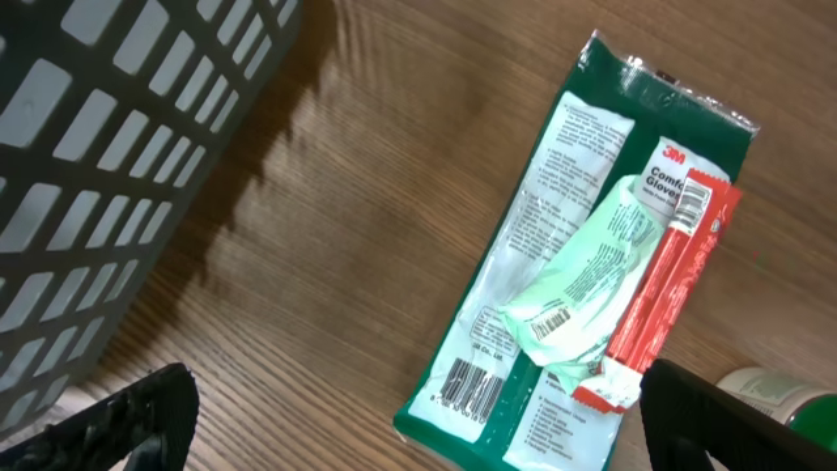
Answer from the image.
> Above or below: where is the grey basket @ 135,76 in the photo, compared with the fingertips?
Above
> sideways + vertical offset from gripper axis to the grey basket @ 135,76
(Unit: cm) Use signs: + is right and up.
(-11.4, 5.6)
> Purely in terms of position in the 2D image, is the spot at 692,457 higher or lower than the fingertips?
Lower
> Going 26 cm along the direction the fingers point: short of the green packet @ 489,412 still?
No
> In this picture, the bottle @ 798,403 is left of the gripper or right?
right
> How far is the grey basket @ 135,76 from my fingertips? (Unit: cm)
16.7
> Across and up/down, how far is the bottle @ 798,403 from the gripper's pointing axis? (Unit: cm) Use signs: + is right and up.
(21.1, -11.5)
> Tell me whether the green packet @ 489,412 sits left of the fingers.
No
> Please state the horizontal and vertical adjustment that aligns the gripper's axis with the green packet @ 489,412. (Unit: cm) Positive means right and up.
(4.4, -14.7)
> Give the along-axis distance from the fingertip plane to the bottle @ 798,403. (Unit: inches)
3.9
